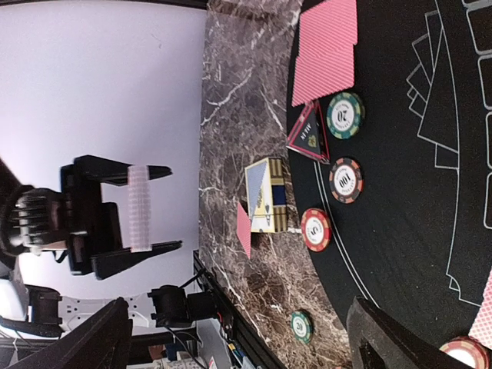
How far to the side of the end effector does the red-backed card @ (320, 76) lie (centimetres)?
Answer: 7.9 centimetres to the right
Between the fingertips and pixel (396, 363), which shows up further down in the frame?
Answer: pixel (396, 363)
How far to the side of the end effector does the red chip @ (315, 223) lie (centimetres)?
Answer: 7.2 centimetres to the right
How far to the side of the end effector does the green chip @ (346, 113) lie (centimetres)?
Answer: 9.0 centimetres to the right
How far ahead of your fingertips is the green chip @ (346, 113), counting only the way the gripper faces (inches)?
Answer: approx. 5.9 inches
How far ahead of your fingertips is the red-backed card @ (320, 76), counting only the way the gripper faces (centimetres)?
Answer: approx. 19.6 centimetres
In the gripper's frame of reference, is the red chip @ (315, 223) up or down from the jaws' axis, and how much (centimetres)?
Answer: 5.0 centimetres down
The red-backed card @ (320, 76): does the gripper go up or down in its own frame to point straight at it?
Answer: up
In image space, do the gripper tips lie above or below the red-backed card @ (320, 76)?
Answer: below
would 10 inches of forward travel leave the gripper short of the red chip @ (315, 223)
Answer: nope
